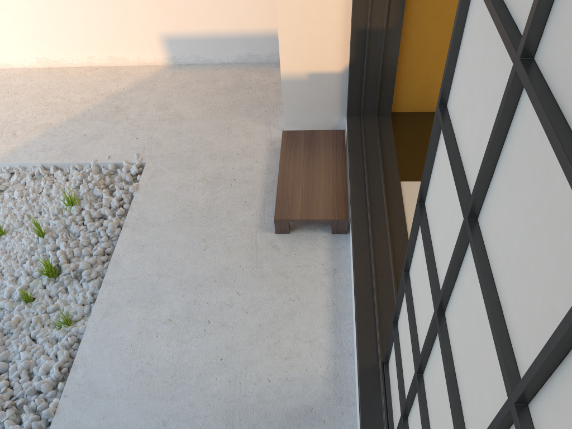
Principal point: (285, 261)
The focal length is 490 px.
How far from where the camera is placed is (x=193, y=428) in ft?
5.94

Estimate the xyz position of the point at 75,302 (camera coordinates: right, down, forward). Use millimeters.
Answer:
(-964, 190, 2261)

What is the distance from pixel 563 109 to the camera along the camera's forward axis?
49 cm

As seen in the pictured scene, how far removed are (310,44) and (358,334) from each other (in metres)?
1.53

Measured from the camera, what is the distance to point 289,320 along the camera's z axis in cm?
209

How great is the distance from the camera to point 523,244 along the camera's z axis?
588mm

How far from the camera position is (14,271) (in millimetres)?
2382

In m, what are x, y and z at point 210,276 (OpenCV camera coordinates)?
(-0.35, 0.07, 2.27)

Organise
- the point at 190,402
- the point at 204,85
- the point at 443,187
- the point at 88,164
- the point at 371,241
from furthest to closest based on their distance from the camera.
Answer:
the point at 204,85
the point at 88,164
the point at 371,241
the point at 190,402
the point at 443,187

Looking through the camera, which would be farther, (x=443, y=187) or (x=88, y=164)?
(x=88, y=164)

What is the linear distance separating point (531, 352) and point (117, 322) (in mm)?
1873

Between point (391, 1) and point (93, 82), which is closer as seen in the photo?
point (391, 1)

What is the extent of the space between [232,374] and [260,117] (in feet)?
5.69

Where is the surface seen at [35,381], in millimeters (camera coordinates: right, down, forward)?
(-1014, 488, 1996)

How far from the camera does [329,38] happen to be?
8.14ft

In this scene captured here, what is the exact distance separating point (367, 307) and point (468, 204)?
1.19 meters

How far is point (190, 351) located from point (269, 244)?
65 centimetres

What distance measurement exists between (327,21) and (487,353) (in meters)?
2.15

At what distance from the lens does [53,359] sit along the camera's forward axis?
6.75 feet

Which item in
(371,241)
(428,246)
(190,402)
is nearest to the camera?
(428,246)

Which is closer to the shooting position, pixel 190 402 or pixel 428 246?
pixel 428 246

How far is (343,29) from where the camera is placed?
2442 millimetres

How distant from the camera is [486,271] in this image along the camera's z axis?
0.70 m
